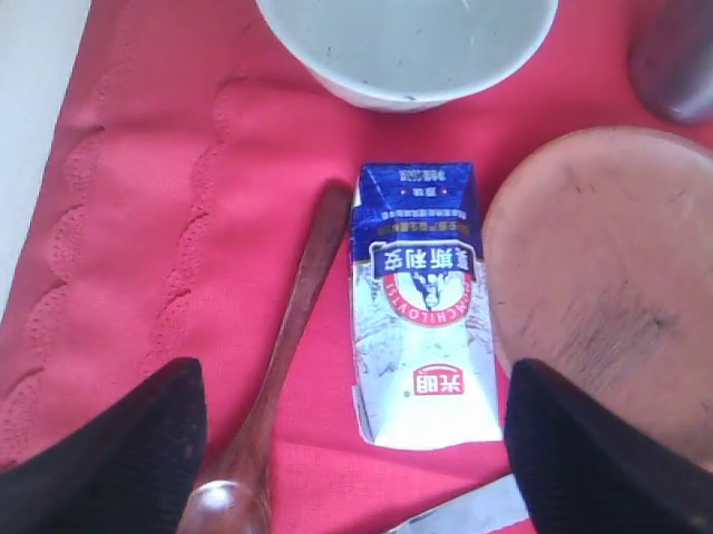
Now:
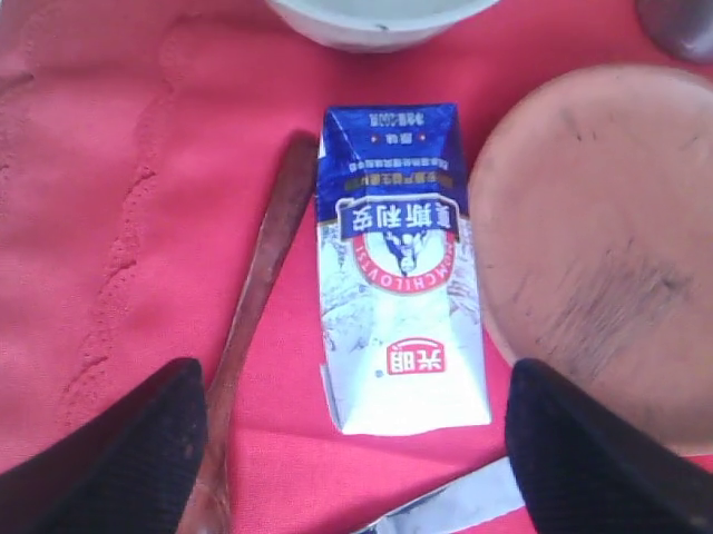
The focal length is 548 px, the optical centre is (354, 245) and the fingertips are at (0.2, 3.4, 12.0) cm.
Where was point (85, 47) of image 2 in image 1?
[149, 103]
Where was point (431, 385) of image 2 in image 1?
[452, 405]
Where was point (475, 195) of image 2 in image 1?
[488, 239]
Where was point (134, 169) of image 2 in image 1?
[189, 209]
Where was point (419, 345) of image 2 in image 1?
[441, 370]
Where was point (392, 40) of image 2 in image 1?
[418, 106]
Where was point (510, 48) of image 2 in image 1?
[519, 110]
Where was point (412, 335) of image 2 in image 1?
[435, 362]
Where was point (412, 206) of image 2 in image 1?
[436, 250]
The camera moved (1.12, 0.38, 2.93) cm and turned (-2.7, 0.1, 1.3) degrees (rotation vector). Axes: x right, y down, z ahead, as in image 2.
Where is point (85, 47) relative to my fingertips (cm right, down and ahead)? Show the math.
Match in image 1: (149, 103)
Lens distortion: small
With the camera's turn undone = (149, 103) rotated by (2.7, -0.1, -1.3) degrees = (142, 80)
Shift in x = 142 - 85 = 57 px
Pixels from centre = 142 - 354 = -212 px
Depth = (focal length * move right - pixels from centre * move ahead) / shift = (548 * 1.12 - (-212) * 2.93) / 57 = (613.76 - (-621.16)) / 57 = 1234.92 / 57 = 21.7 cm
Right of the camera = (x - centre x) * depth / focal length = (85 - 354) * 21.7 / 548 = -10.7 cm
Down from the camera = (y - centre y) * depth / focal length = (47 - 245) * 21.7 / 548 = -7.8 cm
From the fingertips = (right, down, depth) - fingertips = (-10.7, -7.8, 21.7) - (0.2, 3.4, 12.0) = (-10.9, -11.2, 9.7) cm
Between the fingers? no
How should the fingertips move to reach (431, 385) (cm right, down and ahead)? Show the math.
Match in image 1: (452, 405)
Lens distortion: small
With the camera's turn undone = (452, 405) rotated by (2.7, -0.1, -1.3) degrees = (453, 375)
Shift in x = 453 - 431 = 22 px
Pixels from centre = 453 - 354 = 99 px
Depth = (focal length * move right - pixels from centre * move ahead) / shift = (548 * 1.12 - 99 * 2.93) / 22 = (613.76 - 290.07) / 22 = 323.69 / 22 = 14.7 cm
Right of the camera = (x - centre x) * depth / focal length = (431 - 354) * 14.7 / 548 = 2.1 cm
Down from the camera = (y - centre y) * depth / focal length = (385 - 245) * 14.7 / 548 = 3.8 cm
From the fingertips = (right, down, depth) - fingertips = (2.1, 3.8, 14.7) - (0.2, 3.4, 12.0) = (1.9, 0.4, 2.7) cm
Between the fingers? no
